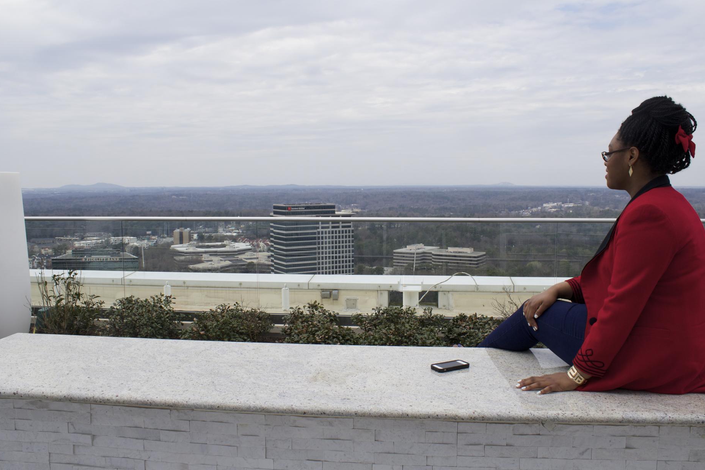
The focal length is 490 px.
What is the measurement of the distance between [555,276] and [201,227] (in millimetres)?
3496

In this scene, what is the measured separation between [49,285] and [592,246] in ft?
17.5

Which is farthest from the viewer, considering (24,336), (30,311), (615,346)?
(30,311)

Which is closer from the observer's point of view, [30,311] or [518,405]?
[518,405]

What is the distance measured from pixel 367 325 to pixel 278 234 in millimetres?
1366

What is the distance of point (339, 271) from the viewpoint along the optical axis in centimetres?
487

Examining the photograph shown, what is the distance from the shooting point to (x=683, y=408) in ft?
5.30

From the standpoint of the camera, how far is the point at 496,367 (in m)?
2.08

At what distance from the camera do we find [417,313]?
4548mm

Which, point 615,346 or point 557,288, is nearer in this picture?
point 615,346

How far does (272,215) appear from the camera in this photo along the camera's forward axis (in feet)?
16.4

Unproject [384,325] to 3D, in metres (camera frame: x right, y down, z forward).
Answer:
(0.26, 0.75, 4.08)

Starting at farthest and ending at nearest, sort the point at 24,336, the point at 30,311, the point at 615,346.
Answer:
the point at 30,311, the point at 24,336, the point at 615,346

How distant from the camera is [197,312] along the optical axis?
476 cm

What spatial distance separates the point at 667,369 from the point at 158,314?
387 cm

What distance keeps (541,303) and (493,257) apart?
2.81m

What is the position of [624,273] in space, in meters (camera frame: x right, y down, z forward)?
(0.84, 0.12, 1.53)

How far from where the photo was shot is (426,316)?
439 cm

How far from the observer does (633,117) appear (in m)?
1.66

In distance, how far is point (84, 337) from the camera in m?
2.58

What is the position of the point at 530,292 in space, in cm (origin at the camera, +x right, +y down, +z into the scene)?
(168, 54, 464)

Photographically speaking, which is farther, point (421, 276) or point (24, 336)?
point (421, 276)

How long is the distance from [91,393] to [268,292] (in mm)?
3069
